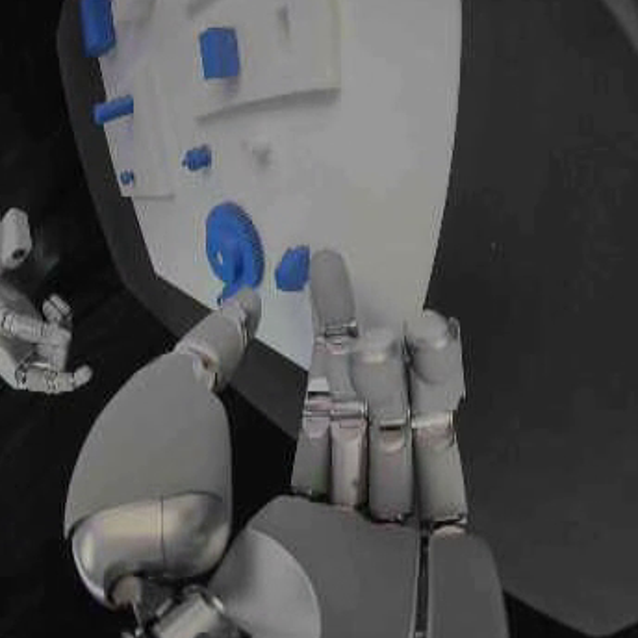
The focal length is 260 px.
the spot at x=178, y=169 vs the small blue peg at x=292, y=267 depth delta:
4.8 cm
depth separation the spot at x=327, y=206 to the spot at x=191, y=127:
2.3 cm
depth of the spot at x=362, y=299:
15.9 cm
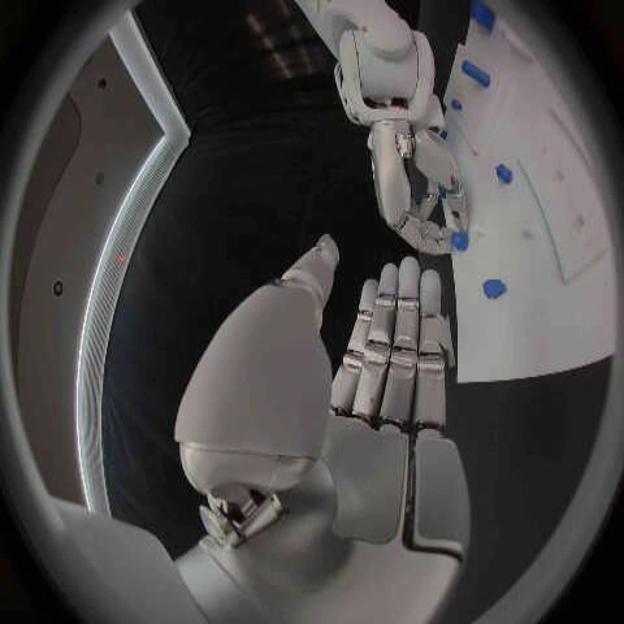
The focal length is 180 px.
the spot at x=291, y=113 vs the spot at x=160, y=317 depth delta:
27.4 cm
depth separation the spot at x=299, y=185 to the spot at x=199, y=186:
12.9 cm
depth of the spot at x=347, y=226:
73.0 cm
